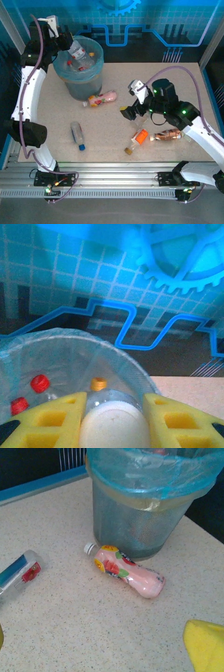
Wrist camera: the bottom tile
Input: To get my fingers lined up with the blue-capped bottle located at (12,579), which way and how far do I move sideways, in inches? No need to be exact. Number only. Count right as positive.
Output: -7
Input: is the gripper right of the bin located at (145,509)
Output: No.
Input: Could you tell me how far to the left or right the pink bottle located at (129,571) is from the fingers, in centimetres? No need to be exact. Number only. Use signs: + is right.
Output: 9
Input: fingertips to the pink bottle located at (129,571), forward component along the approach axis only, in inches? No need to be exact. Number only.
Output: 12
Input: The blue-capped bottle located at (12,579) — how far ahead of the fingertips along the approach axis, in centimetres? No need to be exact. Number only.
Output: 27
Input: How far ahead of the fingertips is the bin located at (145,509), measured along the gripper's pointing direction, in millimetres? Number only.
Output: 270
